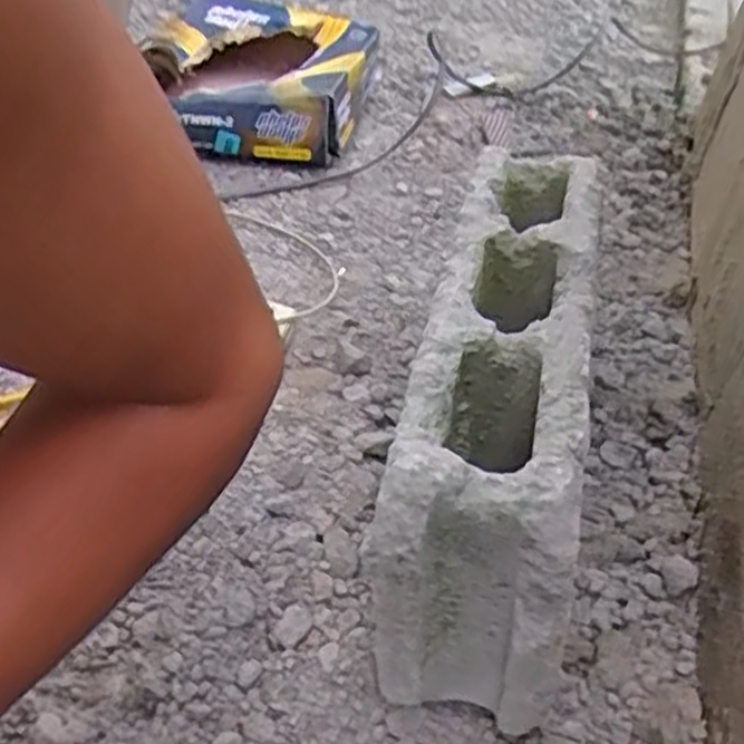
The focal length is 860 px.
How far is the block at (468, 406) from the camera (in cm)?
56.6
